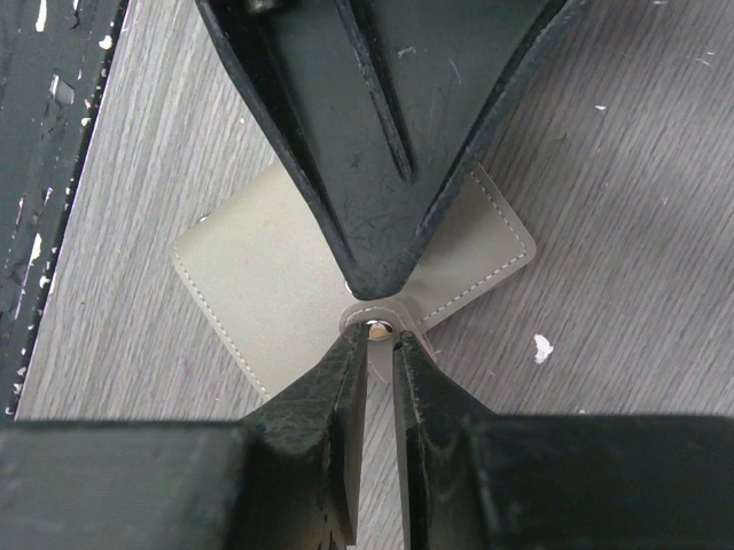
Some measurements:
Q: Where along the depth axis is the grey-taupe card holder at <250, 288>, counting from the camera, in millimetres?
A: 169 millimetres
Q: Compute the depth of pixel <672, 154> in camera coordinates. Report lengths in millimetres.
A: 155 millimetres
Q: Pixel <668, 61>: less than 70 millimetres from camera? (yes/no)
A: no
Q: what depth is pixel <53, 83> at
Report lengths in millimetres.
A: 200 millimetres
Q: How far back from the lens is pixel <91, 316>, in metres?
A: 0.212 metres
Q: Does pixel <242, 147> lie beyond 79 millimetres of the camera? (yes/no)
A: yes
